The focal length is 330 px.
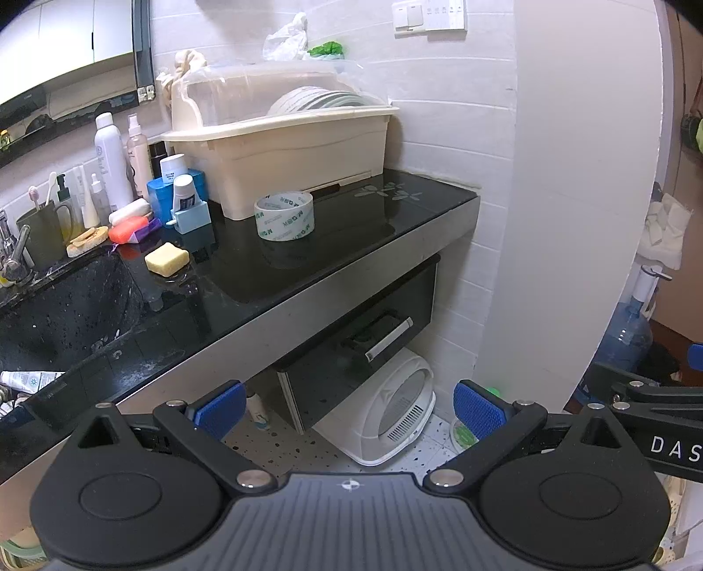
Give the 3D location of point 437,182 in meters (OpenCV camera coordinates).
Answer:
(0.180, -0.263, 0.641)

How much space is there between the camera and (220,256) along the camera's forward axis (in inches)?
15.55

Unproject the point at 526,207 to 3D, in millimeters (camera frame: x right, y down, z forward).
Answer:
(331, -190, 539)

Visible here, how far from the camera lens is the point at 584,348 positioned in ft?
1.85

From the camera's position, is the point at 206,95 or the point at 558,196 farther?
the point at 558,196

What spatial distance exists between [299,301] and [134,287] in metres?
0.22

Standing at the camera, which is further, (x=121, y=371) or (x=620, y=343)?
(x=620, y=343)

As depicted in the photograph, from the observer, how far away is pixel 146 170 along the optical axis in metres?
0.51

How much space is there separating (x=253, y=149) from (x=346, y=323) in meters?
0.32

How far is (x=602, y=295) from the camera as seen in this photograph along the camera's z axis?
0.49 meters

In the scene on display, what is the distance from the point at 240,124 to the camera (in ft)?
1.26

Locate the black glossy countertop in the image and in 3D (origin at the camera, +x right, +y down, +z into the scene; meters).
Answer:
[352,229], at (0.000, -0.110, 0.452)

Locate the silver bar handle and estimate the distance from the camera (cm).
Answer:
[391,339], 63.1 cm

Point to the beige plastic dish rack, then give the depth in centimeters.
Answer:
[281,149], 46.7 centimeters

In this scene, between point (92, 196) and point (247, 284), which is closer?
point (247, 284)

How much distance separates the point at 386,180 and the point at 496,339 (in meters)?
0.45

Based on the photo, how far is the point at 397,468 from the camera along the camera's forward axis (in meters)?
0.89

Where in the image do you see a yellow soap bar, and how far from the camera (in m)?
(167, 259), 0.357 m

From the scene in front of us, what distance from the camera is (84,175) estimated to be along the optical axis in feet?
1.39

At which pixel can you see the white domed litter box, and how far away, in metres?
(387, 417), 0.784 metres

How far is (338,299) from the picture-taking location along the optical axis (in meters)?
0.39

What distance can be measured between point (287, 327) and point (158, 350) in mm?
137
